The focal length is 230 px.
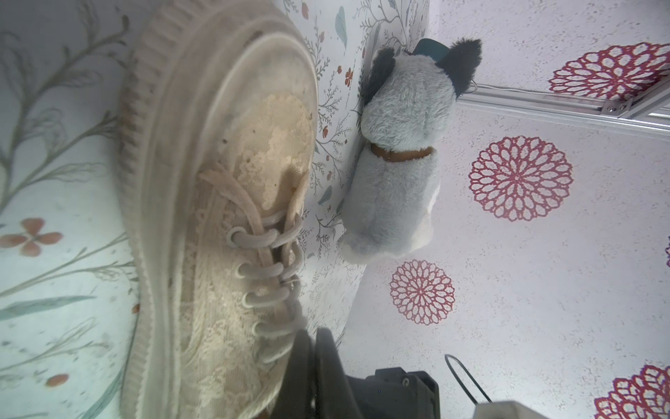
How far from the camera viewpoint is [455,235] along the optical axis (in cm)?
65.4

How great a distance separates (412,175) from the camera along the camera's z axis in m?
0.28

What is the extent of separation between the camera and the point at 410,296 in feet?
2.29

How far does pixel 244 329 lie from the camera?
0.10 m

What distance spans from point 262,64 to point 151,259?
0.262ft

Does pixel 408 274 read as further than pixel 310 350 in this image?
Yes

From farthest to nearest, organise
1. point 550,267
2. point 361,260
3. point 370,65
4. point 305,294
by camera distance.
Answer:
point 550,267
point 305,294
point 361,260
point 370,65

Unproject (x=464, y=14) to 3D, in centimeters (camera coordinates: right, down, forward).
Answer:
(28.3, -34.8, 45.0)

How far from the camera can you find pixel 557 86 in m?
0.54

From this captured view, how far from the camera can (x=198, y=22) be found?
0.245 ft

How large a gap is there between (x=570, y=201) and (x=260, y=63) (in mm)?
785

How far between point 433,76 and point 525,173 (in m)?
0.54

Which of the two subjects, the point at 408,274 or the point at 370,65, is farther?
the point at 408,274

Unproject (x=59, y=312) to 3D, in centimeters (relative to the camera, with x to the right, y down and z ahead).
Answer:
(-10.7, 4.1, 9.6)

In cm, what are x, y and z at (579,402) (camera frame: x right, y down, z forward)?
(60.4, 41.9, 54.2)

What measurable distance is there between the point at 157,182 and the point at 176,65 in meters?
0.04

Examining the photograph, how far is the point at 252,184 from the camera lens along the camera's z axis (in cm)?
9.8

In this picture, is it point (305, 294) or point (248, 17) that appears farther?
point (305, 294)

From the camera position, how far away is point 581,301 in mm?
547

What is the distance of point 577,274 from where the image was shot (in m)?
0.55

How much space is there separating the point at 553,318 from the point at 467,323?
0.18m

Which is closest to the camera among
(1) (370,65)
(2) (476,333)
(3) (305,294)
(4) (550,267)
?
(1) (370,65)

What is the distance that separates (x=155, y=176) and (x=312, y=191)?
0.17 metres
